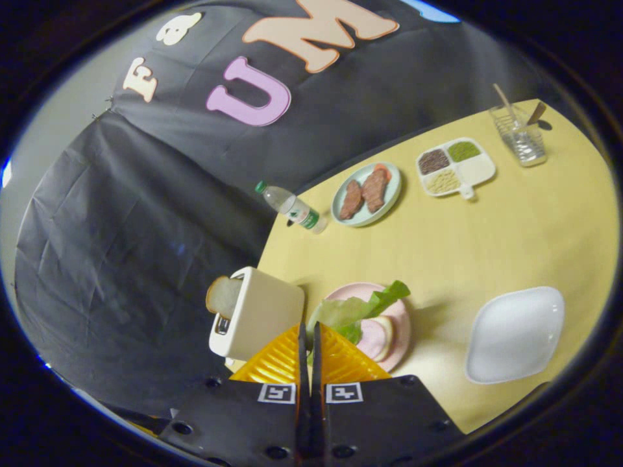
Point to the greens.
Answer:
(357, 308)

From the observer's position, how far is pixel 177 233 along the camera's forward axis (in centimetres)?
77.7

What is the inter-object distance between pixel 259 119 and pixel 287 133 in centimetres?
12.0

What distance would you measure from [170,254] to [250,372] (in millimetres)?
874

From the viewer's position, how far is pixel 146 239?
68.7 centimetres

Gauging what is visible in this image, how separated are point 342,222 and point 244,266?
0.611 metres

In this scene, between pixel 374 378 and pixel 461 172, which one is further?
pixel 461 172

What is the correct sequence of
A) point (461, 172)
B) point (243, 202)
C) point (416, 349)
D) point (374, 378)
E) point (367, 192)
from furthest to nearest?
point (243, 202), point (367, 192), point (461, 172), point (416, 349), point (374, 378)

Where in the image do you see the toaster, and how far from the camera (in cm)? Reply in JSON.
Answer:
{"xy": [257, 314], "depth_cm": 35.3}

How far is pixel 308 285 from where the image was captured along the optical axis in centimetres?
49.7

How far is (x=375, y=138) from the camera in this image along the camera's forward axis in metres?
0.621

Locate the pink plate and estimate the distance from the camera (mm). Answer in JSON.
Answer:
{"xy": [400, 324], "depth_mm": 266}

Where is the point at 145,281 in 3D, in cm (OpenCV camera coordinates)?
(-67.8, 21.6, 65.1)

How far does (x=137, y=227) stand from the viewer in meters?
0.667

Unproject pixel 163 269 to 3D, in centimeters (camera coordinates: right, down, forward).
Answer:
(-61.5, 16.3, 71.4)

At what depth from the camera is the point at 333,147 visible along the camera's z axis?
69.6cm

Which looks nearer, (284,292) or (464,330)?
(464,330)

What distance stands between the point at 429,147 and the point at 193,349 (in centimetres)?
121.8

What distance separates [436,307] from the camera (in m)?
0.257

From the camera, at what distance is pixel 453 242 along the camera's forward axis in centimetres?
29.6

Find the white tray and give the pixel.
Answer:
(515,334)
